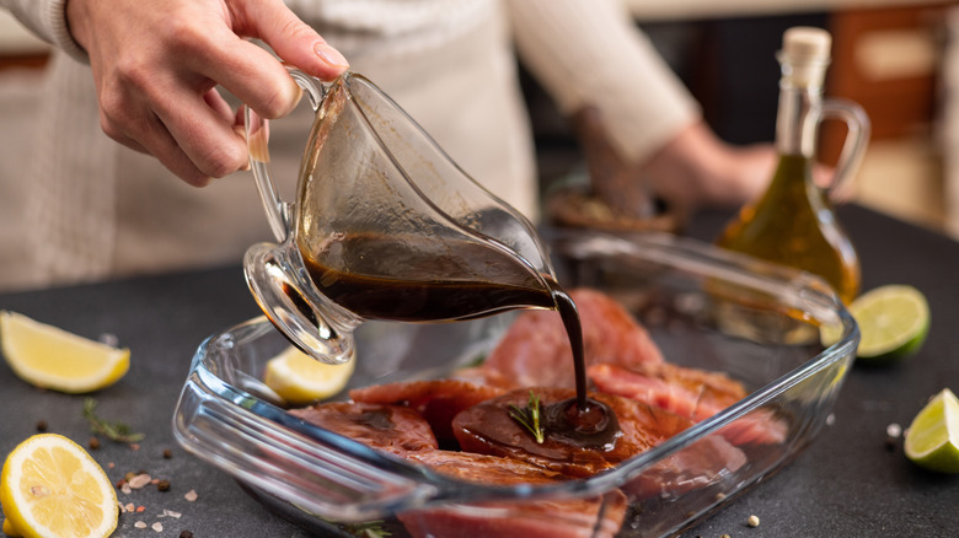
How about the lime wedge at column 888, row 323, does it exceed 0.81 in across? Reply YES or NO. -> YES
how long the lime wedge at column 888, row 323 in real life -> 2.6 in
